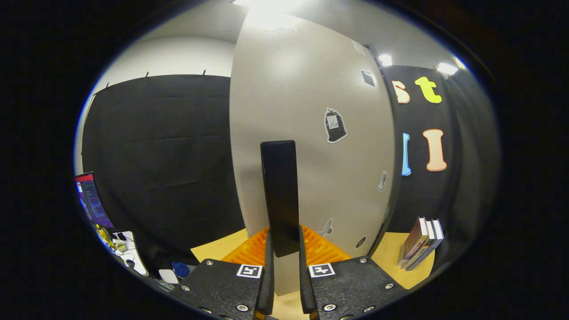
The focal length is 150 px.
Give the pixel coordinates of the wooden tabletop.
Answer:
[218, 249]

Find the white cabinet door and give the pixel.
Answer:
[311,111]

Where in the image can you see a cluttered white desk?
(129, 255)

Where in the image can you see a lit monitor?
[91,200]

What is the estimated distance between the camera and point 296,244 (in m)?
0.144
